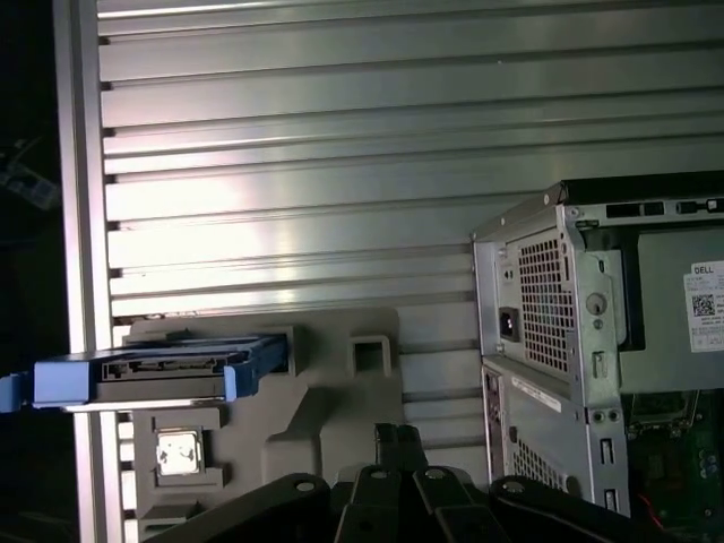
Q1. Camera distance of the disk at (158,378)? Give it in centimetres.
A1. 21.4 centimetres

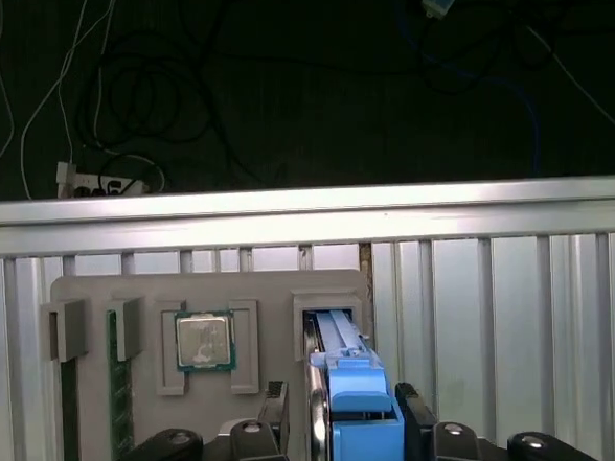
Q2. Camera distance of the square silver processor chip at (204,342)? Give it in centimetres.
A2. 25.4 centimetres

